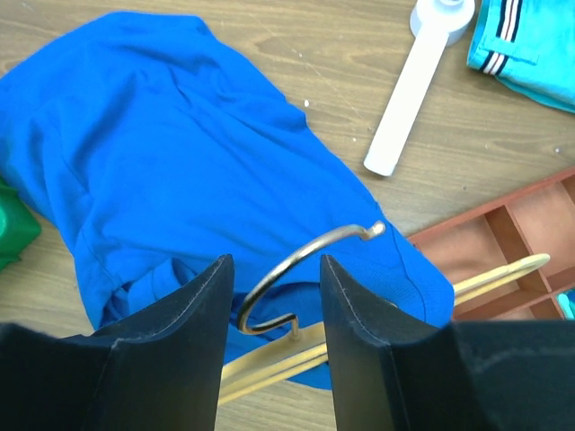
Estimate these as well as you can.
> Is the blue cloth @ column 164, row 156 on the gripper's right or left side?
Left.
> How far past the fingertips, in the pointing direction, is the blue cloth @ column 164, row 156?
~20.0 cm.
